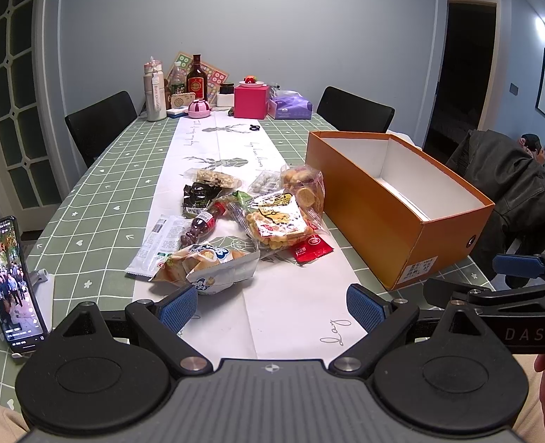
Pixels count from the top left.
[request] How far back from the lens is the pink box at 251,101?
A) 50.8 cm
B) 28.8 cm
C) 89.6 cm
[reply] C)
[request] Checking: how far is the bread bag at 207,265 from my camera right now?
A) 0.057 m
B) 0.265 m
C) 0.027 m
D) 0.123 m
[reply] B)
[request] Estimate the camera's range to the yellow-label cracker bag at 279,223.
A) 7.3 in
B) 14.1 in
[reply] B)
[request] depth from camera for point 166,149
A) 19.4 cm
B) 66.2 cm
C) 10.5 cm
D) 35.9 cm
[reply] B)
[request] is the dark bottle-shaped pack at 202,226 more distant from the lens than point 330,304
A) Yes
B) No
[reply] A)
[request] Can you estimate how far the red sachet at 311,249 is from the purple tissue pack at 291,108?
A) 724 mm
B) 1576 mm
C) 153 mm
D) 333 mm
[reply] A)
